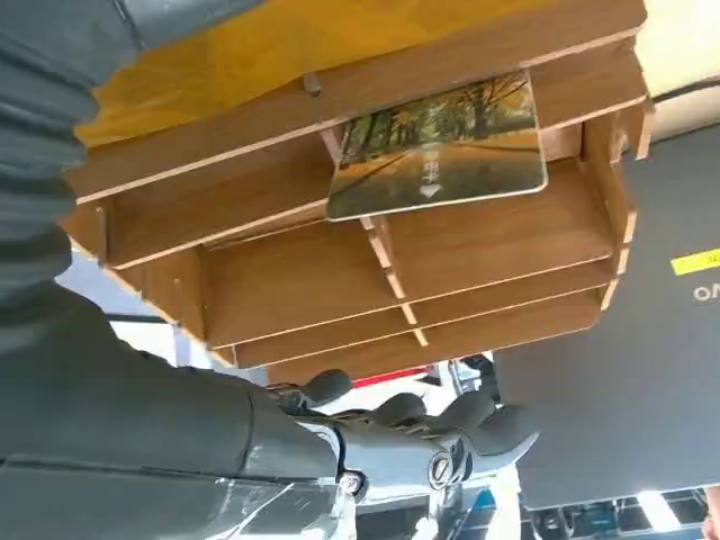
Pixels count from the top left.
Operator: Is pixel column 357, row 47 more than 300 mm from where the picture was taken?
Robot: nope
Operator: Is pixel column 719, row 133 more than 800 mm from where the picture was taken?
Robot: nope
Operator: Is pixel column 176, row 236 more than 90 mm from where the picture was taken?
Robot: yep
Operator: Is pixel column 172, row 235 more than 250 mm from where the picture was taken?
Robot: nope
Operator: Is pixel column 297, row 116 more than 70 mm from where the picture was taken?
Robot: yep
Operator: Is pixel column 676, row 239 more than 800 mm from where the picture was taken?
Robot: nope
